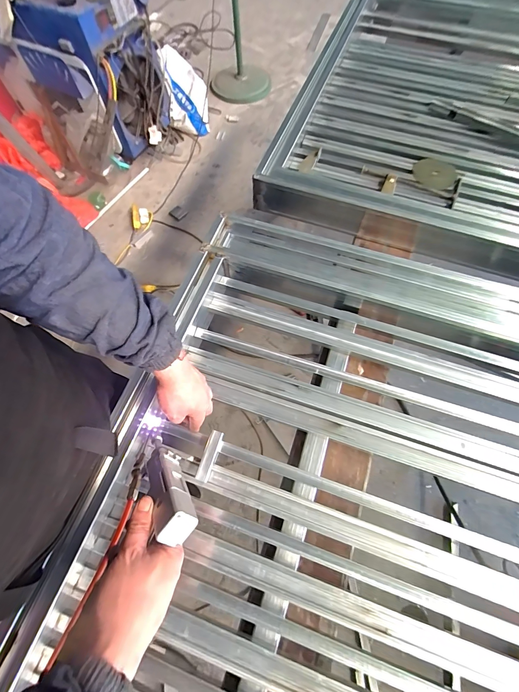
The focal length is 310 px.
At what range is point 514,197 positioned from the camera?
0.768 m

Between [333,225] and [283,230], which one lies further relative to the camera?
[333,225]

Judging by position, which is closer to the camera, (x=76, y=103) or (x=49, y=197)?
(x=49, y=197)

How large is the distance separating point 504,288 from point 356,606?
63.6 cm

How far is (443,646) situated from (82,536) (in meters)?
0.551

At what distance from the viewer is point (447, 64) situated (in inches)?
37.82

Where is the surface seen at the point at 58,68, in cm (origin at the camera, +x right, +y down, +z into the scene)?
(-88.9, -122.8, 137.2)

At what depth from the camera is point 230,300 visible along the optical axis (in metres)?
0.664

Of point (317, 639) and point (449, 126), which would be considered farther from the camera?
point (449, 126)

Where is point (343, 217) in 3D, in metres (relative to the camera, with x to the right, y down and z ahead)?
(0.200, -0.306, 0.738)

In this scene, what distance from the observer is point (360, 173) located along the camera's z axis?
78.5cm

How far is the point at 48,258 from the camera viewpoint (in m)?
0.300

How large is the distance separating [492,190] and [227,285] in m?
0.705

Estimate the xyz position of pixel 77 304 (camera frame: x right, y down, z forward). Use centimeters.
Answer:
(-19.6, -4.5, 33.2)

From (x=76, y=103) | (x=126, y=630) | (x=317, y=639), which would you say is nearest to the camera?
(x=126, y=630)

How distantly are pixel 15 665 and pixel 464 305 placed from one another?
3.045ft

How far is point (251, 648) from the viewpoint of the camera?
0.438 meters

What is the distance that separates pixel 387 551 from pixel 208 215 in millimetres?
1612

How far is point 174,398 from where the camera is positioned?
444 mm

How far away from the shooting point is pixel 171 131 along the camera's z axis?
184.6 cm

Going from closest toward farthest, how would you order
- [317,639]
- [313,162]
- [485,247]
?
[317,639], [485,247], [313,162]

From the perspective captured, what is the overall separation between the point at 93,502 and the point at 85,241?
408mm

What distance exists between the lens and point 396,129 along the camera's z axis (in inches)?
33.65
